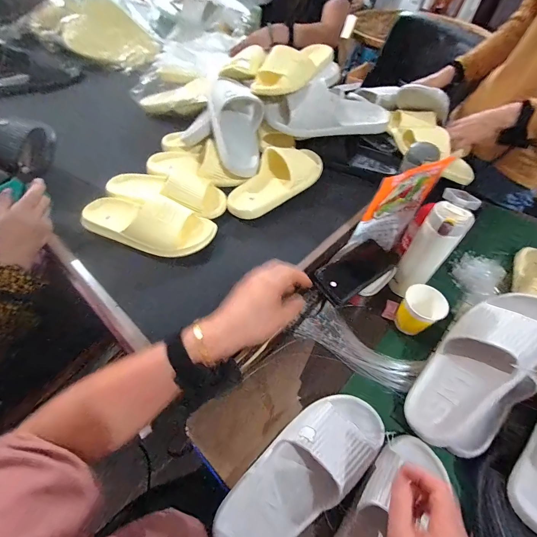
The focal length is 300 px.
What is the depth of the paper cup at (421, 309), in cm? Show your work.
Edge pixels: (394, 324), (444, 295)
Physical span across the view ≈ 10.5 cm
Span in the image = √((444 − 394)² + (324 − 295)²) = 58 px
Depth = focal length × physical span ÷ span in the image = 300 × 10.5 ÷ 58 = 54.3 cm
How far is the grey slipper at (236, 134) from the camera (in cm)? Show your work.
Edge pixels: (238, 82), (229, 172)
Physical span across the view ≈ 20.2 cm
Span in the image = √((238 − 229)² + (172 − 82)²) = 90 px
Depth = focal length × physical span ÷ span in the image = 300 × 20.2 ÷ 90 = 67.3 cm
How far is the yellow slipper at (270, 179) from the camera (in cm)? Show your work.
Edge pixels: (226, 208), (316, 154)
Physical span across the view ≈ 22.2 cm
Span in the image = √((316 − 226)² + (208 − 154)²) = 105 px
Depth = focal length × physical span ÷ span in the image = 300 × 22.2 ÷ 105 = 63.4 cm
